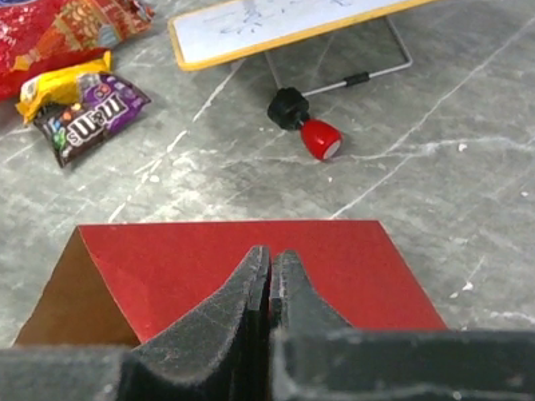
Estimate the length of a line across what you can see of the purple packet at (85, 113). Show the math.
Physical size ≈ 10.3 cm
Edge pixels: (48, 138), (131, 83)
Size in the image = √((131 - 48)² + (138 - 83)²) = 100 px
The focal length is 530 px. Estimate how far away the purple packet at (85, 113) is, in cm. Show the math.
Distance = focal length × physical size / size in the image = 530 × 10.3 / 100 = 54.6 cm
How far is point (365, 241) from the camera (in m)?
0.402
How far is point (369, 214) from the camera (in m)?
0.509
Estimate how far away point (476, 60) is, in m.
0.587
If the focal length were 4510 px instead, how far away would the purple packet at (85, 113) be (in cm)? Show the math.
Distance = focal length × physical size / size in the image = 4510 × 10.3 / 100 = 464.5 cm
